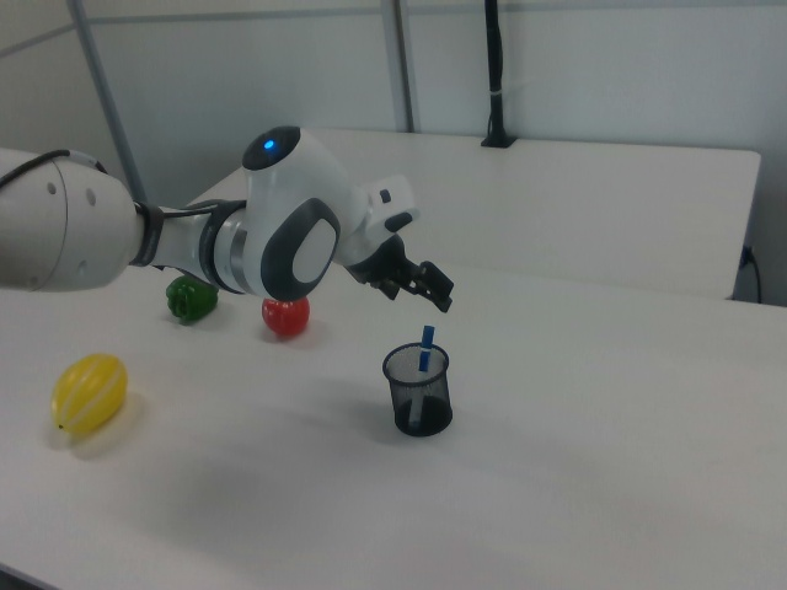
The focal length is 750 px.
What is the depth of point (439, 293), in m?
0.932
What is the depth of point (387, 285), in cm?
103.6
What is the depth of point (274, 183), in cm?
75.4
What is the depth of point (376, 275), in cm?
91.0
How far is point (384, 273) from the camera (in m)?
0.910
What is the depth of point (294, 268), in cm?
75.9
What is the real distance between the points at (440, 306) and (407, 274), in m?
0.080
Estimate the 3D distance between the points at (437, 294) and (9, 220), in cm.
51.9
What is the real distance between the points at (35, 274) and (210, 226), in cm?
25.2
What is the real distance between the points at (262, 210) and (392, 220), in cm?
16.4
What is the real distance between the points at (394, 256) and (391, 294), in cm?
14.7
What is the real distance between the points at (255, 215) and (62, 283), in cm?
22.2
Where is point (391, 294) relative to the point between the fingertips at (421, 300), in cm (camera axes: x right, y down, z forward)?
-4.1, -0.8, 1.9
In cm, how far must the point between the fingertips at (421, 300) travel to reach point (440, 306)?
5.3
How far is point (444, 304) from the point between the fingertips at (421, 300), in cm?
6.1
